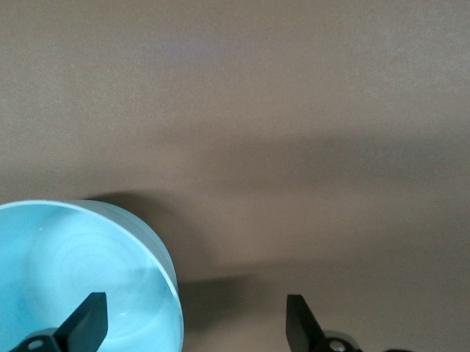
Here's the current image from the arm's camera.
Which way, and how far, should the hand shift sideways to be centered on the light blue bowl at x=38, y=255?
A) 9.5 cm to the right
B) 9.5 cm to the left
B)
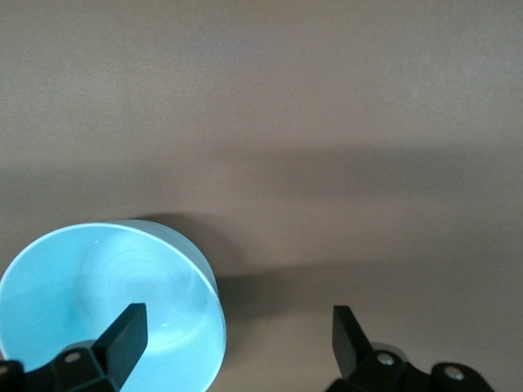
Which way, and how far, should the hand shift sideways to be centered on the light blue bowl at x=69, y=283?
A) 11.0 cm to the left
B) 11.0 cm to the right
A)
